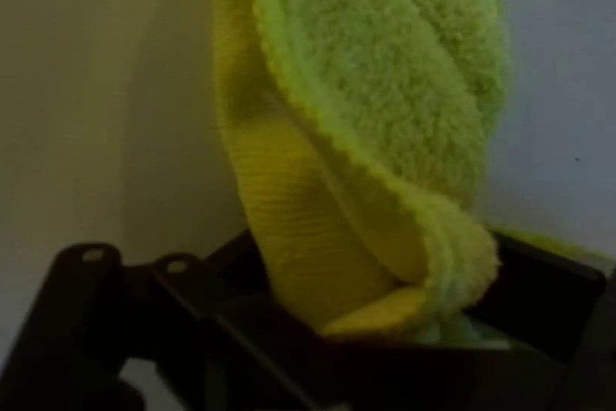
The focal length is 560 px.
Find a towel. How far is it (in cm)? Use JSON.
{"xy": [374, 61], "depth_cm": 12.1}
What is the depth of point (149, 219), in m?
0.158
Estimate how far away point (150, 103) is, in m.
0.153
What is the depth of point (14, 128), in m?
0.153
